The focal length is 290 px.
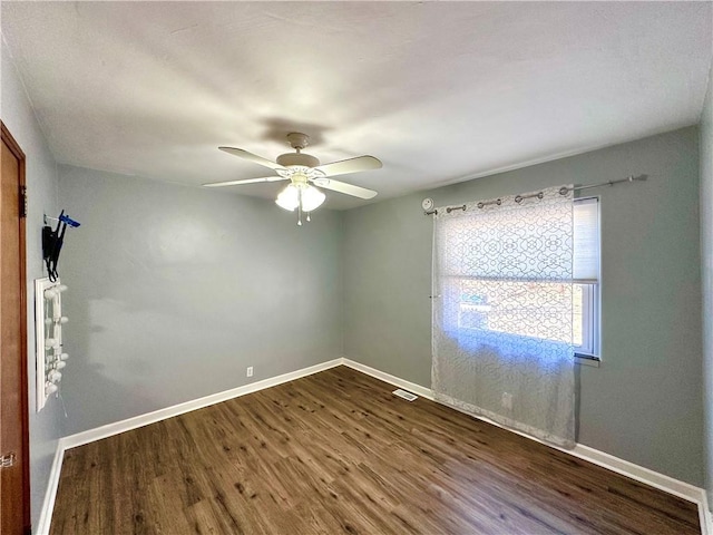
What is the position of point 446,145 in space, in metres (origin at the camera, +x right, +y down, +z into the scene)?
(0.66, -0.90, 2.11)

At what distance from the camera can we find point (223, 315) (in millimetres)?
3320

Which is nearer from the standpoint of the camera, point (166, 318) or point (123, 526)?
point (123, 526)

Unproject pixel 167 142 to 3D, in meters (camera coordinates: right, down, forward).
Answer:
(-1.32, -0.88, 2.00)

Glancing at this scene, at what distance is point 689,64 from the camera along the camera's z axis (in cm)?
126

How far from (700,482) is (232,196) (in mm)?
4497

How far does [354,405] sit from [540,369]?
1.86 meters

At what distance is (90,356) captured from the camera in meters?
2.54

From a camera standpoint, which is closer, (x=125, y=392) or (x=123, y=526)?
(x=123, y=526)

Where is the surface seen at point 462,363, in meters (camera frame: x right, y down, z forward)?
(1.11, 1.00, 2.99)

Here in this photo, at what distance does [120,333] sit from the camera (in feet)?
8.87

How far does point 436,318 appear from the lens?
322 centimetres

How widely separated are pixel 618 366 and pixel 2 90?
372 cm

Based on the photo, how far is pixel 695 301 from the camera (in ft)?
5.97

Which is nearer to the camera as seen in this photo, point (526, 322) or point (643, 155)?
point (643, 155)

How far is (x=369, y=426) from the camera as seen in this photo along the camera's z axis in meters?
2.75

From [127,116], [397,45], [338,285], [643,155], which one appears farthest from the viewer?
[338,285]

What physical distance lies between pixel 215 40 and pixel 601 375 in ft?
10.3

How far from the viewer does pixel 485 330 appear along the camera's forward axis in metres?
2.82

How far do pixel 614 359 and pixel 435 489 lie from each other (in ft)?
5.31

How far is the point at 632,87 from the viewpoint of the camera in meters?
1.43

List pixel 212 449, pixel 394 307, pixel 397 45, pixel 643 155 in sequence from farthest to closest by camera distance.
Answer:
pixel 394 307
pixel 212 449
pixel 643 155
pixel 397 45

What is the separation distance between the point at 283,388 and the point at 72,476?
74.8 inches
